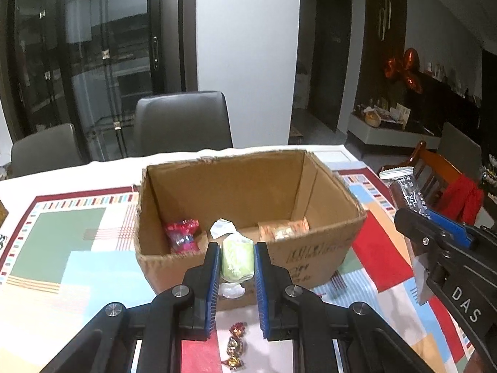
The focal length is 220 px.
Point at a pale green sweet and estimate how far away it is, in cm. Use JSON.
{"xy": [238, 267], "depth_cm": 11.0}
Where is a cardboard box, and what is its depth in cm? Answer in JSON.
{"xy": [248, 189], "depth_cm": 32.6}
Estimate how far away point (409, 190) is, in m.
0.128
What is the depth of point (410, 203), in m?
0.124
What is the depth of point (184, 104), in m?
0.793
